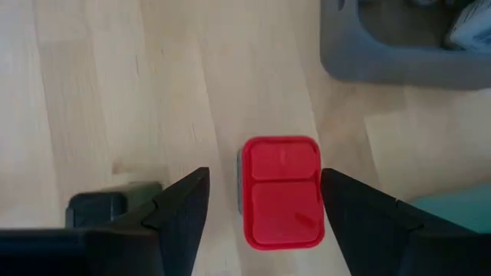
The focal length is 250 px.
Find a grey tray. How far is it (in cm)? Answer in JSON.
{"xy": [399, 54], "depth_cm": 16.1}
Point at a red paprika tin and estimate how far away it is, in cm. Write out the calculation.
Position in the image: (281, 192)
Opposite edges: (282, 136), (282, 250)
Size in pixels = 250 - 136 = 114 px
Real size: about 6.5 cm
Distance from the camera = focal length * real size / size in pixels = 250 * 6.5 / 114 = 14.3 cm
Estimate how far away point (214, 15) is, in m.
0.24
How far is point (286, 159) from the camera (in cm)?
14.5
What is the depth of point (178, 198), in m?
0.07
